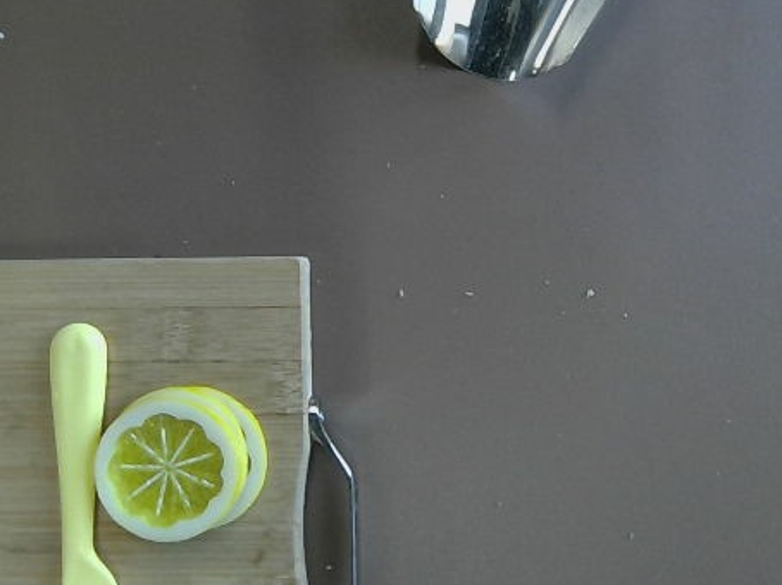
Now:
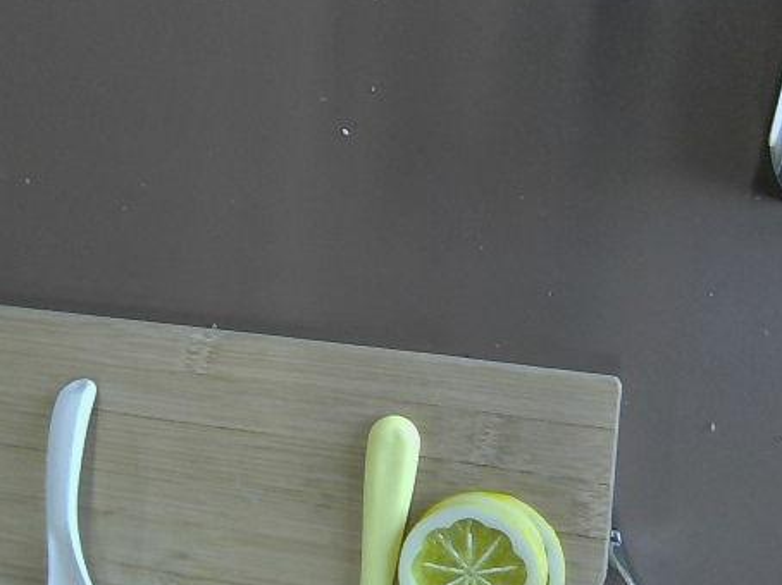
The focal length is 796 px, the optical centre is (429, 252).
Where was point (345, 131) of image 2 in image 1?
[0, 35]
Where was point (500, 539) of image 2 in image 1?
[194, 429]
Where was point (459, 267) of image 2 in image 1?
[137, 167]
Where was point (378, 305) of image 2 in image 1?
[57, 215]
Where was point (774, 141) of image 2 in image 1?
[418, 8]
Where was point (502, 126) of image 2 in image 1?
[165, 16]
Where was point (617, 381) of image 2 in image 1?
[303, 260]
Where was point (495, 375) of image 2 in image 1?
[177, 270]
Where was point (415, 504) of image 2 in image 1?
[110, 410]
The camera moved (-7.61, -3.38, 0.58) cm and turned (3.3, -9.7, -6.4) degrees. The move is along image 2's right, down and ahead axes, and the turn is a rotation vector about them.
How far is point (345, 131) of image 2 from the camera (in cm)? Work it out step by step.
In image 1: (0, 35)
Lens distortion: small
Corrected for the turn = (0, 35) rotated by (-3.3, 9.7, 6.4) degrees = (187, 61)
Disparity in x = 187 - 345 = -158 px
Pixels from centre = 187 - 429 = -242 px
Depth = (focal length * move right - pixels from centre * move ahead) / disparity = (796 * (-7.61) - (-242) * 0.58) / (-158) = (-6057.56 - (-140.36)) / (-158) = -5917.2 / (-158) = 37.5 cm
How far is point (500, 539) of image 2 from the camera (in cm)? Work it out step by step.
In image 1: (194, 429)
Lens distortion: small
Corrected for the turn = (194, 429) rotated by (-3.3, 9.7, 6.4) degrees = (312, 451)
Disparity in x = 312 - 500 = -188 px
Pixels from centre = 312 - 429 = -117 px
Depth = (focal length * move right - pixels from centre * move ahead) / disparity = (796 * (-7.61) - (-117) * 0.58) / (-188) = (-6057.56 - (-67.86)) / (-188) = -5989.7 / (-188) = 31.9 cm
